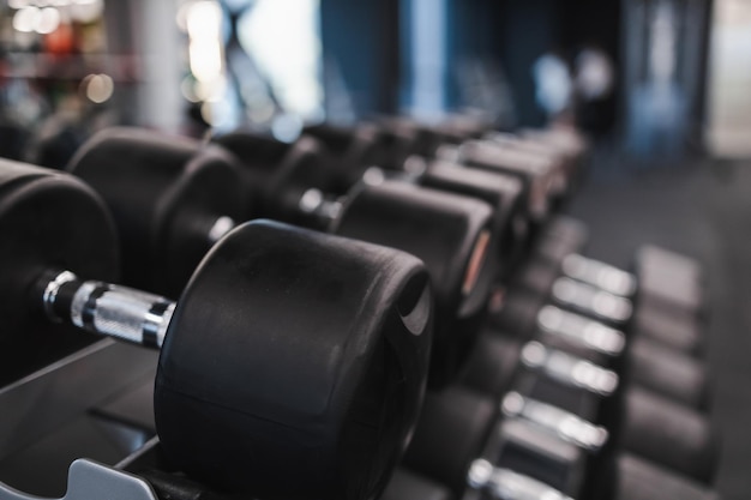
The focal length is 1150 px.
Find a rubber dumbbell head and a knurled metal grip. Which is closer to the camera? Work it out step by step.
Rubber dumbbell head: pixel (162, 200), depth: about 91.4 cm
Knurled metal grip: pixel (108, 308), depth: about 78.3 cm
Depths: 78.3 < 91.4
Answer: knurled metal grip
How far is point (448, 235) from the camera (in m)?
0.881
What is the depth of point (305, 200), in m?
1.177
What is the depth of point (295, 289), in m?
0.698
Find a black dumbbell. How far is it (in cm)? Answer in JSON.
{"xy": [361, 220], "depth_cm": 90.2}
